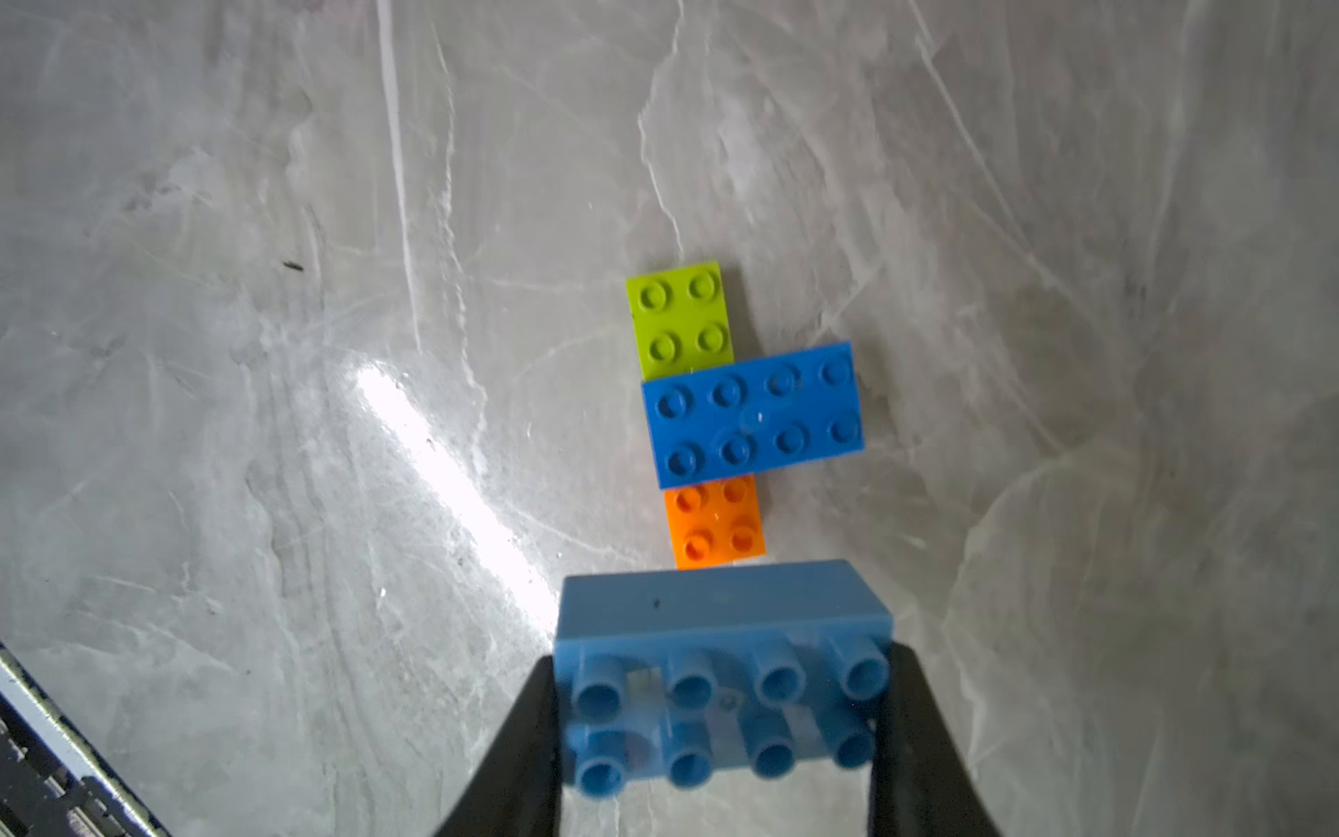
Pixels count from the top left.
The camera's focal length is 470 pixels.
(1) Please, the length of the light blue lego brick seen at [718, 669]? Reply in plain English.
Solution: Along its longest axis, the light blue lego brick seen at [718, 669] measures 0.059 meters.
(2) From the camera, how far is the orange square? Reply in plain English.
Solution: The photo places the orange square at a depth of 0.163 meters.
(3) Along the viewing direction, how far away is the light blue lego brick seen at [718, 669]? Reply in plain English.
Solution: From the lens, the light blue lego brick seen at [718, 669] is about 0.086 meters away.
